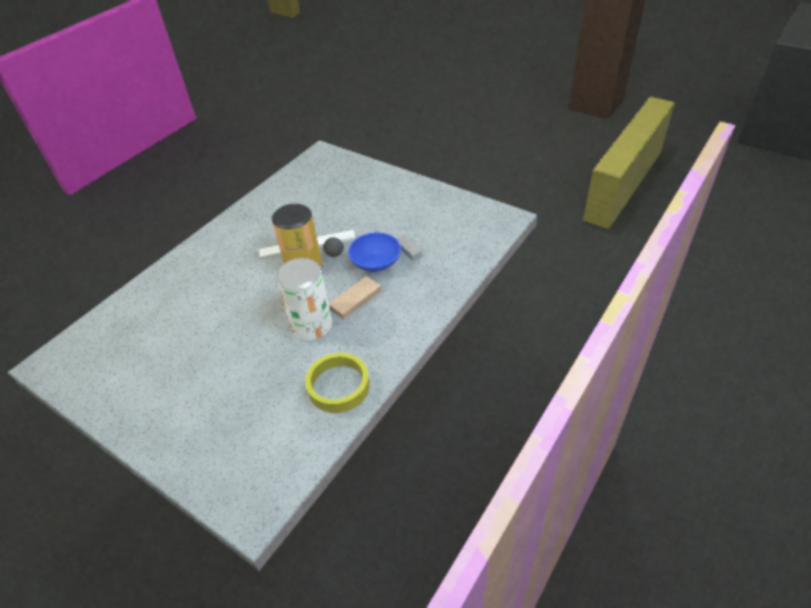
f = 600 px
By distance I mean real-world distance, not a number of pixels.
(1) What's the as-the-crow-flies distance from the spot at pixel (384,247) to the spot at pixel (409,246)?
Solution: 4.6 cm
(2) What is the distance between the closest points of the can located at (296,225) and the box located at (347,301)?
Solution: 7.5 cm
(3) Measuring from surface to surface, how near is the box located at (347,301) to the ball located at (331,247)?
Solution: 7.8 cm
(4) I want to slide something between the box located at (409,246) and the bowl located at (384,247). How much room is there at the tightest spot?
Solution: 1.4 cm
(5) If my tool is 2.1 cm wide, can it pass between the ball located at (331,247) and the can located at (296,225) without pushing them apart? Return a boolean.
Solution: false
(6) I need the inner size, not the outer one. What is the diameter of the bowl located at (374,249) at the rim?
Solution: 8.6 cm
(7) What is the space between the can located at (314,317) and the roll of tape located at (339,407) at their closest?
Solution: 5.3 cm
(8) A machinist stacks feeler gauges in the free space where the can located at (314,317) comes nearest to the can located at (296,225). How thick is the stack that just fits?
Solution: 7.4 cm
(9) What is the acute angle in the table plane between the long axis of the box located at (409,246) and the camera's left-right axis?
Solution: 57°
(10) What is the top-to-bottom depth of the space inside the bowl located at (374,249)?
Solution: 3.0 cm
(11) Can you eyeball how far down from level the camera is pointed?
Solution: 46°
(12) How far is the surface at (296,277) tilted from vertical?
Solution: 88°
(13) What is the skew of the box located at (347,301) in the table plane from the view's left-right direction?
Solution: 46°
